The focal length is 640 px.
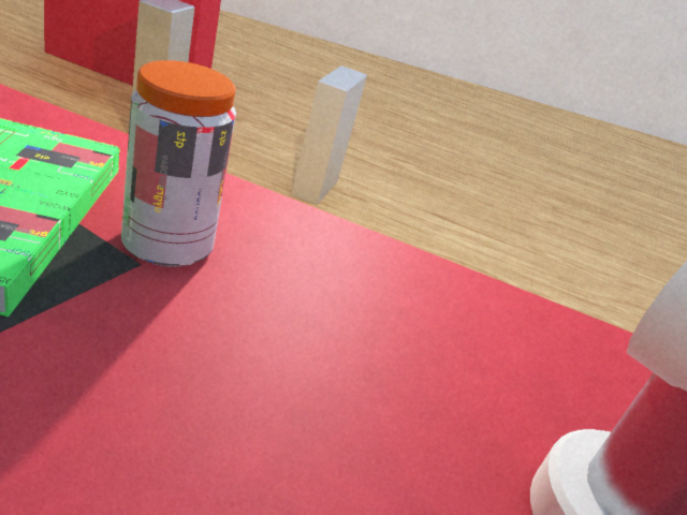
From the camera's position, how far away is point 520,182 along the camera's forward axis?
8.378ft

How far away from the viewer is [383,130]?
2.654m

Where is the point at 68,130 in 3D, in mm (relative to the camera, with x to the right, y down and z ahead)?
(-278, -128, 642)

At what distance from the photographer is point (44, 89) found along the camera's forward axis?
217.0cm

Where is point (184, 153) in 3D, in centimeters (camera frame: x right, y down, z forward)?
(-11.0, -7.2, 44.1)

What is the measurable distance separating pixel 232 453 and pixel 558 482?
0.627 feet

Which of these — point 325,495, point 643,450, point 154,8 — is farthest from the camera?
point 154,8

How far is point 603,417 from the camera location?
0.482 metres

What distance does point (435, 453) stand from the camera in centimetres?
41.1

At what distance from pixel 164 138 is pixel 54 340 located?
151 millimetres

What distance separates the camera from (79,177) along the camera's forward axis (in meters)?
0.527

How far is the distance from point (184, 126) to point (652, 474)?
13.79 inches

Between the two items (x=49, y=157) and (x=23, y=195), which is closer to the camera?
(x=23, y=195)

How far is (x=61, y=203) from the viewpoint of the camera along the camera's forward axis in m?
0.490

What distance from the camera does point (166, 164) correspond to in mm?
444

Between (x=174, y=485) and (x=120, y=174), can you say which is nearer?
(x=174, y=485)

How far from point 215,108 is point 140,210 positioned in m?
0.098
